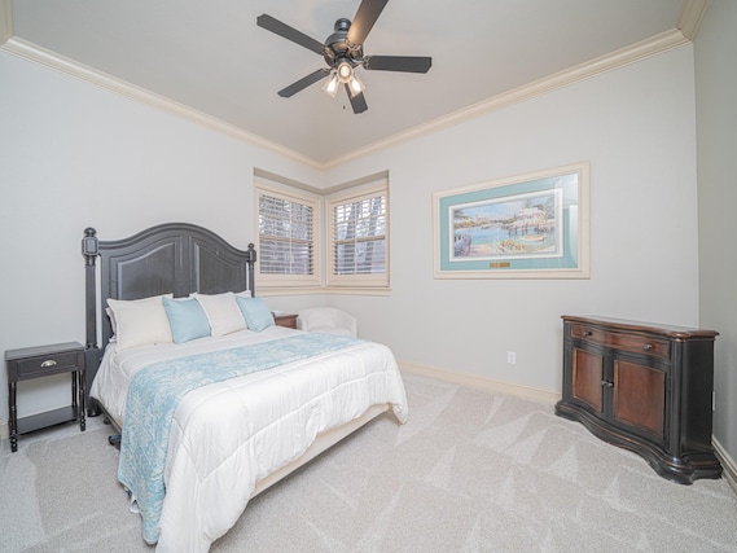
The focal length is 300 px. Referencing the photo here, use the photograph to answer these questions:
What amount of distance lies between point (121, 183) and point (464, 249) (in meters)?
3.51

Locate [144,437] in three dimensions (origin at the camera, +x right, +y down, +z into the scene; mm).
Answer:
(-1122, 801, 1418)

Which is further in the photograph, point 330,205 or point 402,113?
point 330,205

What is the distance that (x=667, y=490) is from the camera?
1.76 m

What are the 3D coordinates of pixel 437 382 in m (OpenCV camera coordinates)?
(0.76, 1.20, 3.42)

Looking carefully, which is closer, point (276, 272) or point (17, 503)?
point (17, 503)

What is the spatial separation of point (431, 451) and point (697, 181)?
2731 millimetres

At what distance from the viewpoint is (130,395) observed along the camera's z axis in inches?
63.6

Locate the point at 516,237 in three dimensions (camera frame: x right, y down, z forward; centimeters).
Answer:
(145, -39, 307)

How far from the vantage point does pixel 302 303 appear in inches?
179

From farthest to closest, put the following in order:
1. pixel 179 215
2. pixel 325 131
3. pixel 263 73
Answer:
pixel 325 131 → pixel 179 215 → pixel 263 73

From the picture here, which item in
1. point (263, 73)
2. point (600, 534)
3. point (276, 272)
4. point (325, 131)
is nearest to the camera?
point (600, 534)

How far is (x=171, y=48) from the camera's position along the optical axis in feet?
7.41

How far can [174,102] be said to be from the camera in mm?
2950

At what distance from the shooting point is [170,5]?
6.21ft

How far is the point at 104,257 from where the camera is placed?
2518 mm

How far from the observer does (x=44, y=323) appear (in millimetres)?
2237

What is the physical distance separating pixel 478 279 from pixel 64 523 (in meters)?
3.49

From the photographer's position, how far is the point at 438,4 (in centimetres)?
202

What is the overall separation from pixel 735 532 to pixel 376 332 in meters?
3.17

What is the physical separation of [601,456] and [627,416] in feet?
1.15

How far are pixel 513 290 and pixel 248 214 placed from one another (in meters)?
3.22
